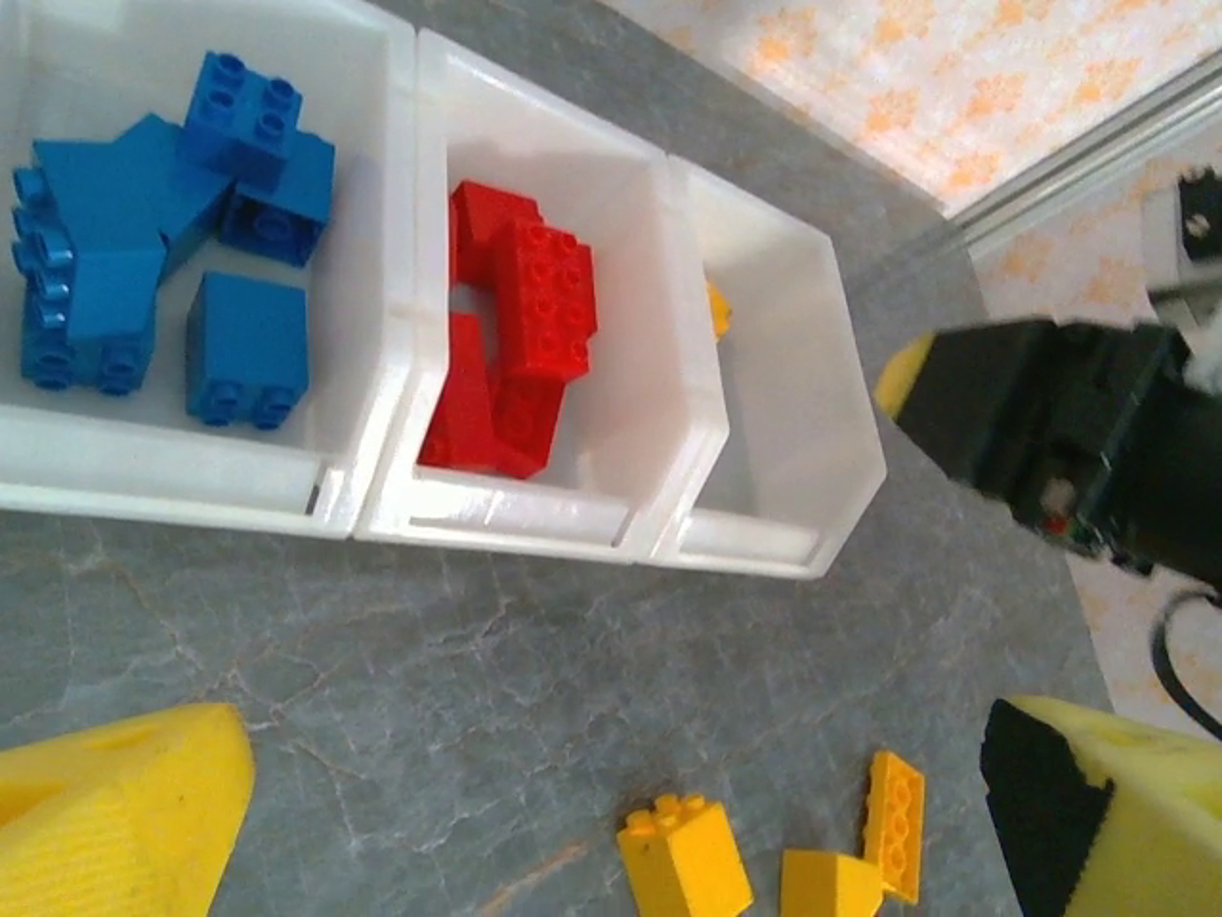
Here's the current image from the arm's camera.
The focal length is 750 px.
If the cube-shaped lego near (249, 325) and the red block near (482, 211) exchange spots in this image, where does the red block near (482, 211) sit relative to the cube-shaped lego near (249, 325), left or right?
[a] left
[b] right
[a]
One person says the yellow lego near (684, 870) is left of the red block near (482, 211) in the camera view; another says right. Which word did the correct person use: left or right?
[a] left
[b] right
[b]
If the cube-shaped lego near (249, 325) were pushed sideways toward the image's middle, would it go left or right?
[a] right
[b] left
[a]
